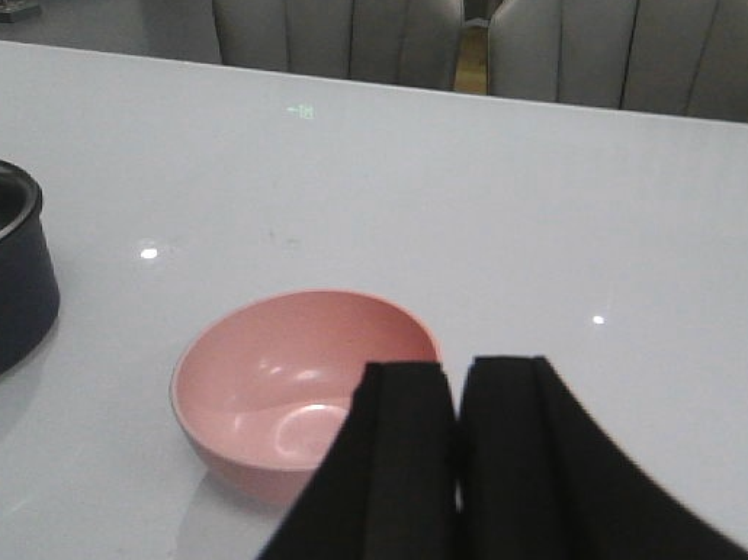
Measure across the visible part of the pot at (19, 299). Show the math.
Real span: about 12.4 cm
Edges: (19, 169), (19, 360)
Apparent span = 360 - 169 = 191 px
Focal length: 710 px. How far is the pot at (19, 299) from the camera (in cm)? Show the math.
Distance from the camera = focal length * real span / apparent span = 710 * 12.4 / 191 = 46.1 cm
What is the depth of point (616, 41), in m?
1.268
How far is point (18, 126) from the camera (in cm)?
76.2
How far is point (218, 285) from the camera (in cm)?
52.2
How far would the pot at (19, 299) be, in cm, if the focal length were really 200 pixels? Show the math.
Distance from the camera = focal length * real span / apparent span = 200 * 12.4 / 191 = 13.0 cm
